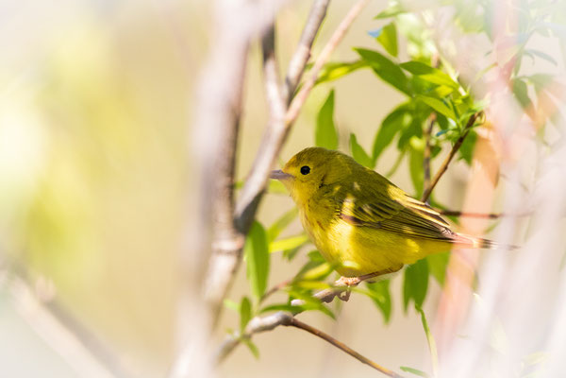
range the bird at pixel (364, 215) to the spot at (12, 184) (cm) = 16.3
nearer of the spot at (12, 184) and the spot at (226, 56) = spot at (226, 56)
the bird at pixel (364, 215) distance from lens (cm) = 43.4
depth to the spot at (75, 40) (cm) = 44.0
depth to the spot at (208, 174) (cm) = 27.5
